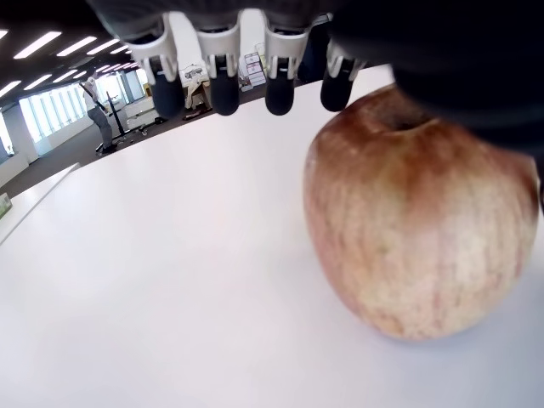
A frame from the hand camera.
**Say which is nearer to the lens: the surface at column 396, row 191 or the surface at column 399, row 119.**
The surface at column 396, row 191

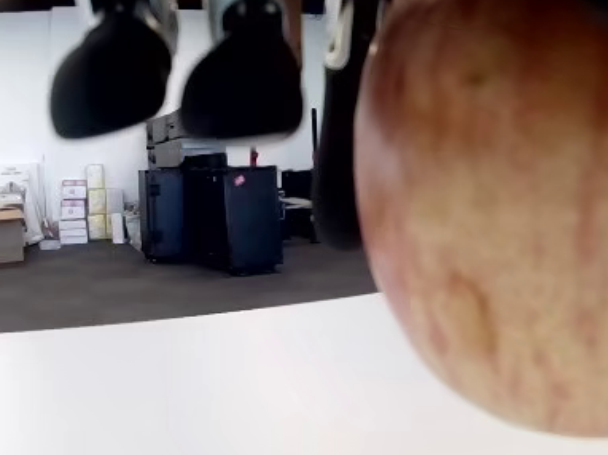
**Say which is nearer to the lens: the surface at column 231, row 217 or the surface at column 237, row 371.**
The surface at column 237, row 371

